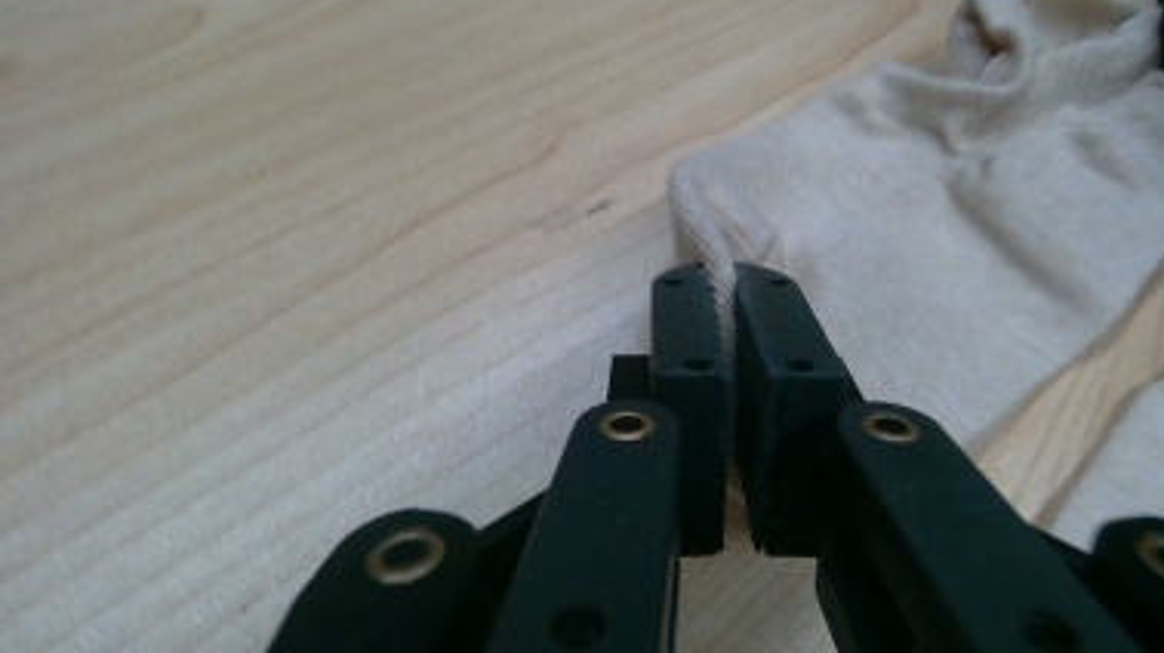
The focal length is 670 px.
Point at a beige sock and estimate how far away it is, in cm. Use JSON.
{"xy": [968, 198], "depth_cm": 14.7}
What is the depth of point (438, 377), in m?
0.123
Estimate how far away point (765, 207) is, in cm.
13.9
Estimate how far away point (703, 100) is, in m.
0.172
